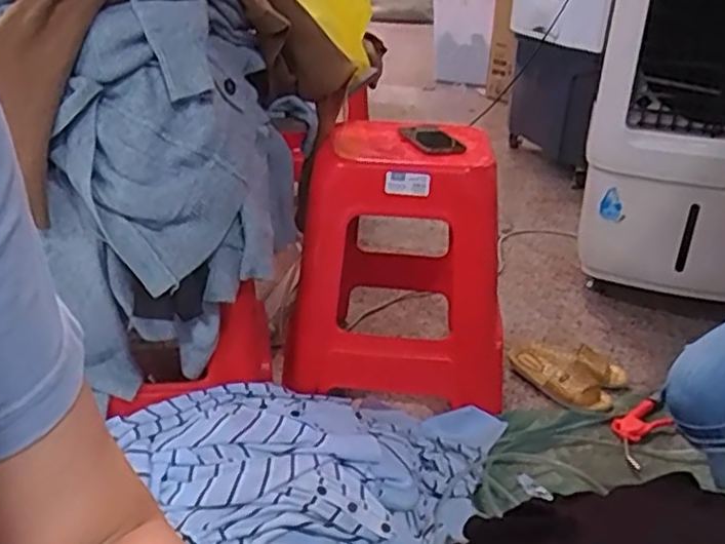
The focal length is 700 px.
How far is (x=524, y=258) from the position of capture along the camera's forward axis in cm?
187.8

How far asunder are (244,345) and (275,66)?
443 millimetres

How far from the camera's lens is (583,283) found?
1.735m

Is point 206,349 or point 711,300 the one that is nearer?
point 206,349

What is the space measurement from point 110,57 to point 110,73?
1.9cm

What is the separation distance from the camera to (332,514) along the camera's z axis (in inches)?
34.93

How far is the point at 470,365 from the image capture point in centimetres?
119.9

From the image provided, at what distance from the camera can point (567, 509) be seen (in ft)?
2.660

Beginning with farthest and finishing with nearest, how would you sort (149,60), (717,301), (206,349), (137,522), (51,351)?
1. (717,301)
2. (206,349)
3. (149,60)
4. (137,522)
5. (51,351)

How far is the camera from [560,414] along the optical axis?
4.228ft

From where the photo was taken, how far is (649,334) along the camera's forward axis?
1566 mm

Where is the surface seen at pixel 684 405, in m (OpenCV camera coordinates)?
(0.405, 0.169, 0.899)

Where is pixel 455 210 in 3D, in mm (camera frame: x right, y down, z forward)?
(146, -96, 1111)

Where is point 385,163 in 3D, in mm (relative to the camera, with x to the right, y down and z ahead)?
(35, -170, 1102)

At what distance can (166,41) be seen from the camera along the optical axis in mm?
882

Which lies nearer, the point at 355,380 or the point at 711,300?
the point at 355,380

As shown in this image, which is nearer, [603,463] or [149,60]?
[149,60]

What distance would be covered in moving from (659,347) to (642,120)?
48.5 cm

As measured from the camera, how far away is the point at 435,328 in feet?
5.224

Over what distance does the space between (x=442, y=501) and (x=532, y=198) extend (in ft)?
4.704

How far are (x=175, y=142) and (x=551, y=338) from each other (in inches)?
38.53

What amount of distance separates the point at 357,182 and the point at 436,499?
51.1 cm

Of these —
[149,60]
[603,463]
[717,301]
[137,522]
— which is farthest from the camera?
[717,301]
